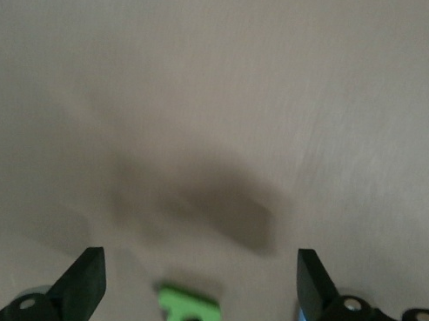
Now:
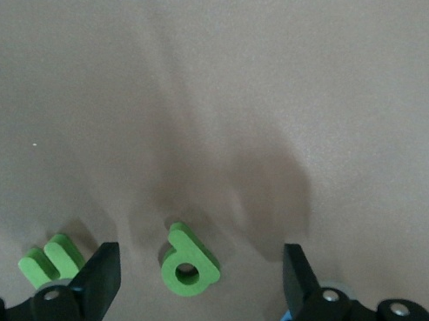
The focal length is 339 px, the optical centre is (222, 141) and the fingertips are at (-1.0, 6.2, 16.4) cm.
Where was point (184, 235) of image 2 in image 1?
[176, 292]
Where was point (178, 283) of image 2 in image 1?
out of view
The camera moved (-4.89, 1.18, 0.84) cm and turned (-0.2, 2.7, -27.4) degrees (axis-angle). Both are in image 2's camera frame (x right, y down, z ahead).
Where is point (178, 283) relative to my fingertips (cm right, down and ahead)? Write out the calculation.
Match in image 1: out of view, so can't triangulate
Depth by eye ≈ 15.7 cm
Right of the camera = (x − centre x) × depth / focal length = (178 − 222) × 15.7 / 339 = -2.0 cm
Down from the camera = (y − centre y) × depth / focal length = (283 − 141) × 15.7 / 339 = 6.6 cm
From the fingertips = (right, down, depth) − fingertips = (-2.0, 6.6, 15.7) − (-1.0, 6.2, 16.4) = (-1.0, 0.4, -0.7) cm
Between the fingers? yes
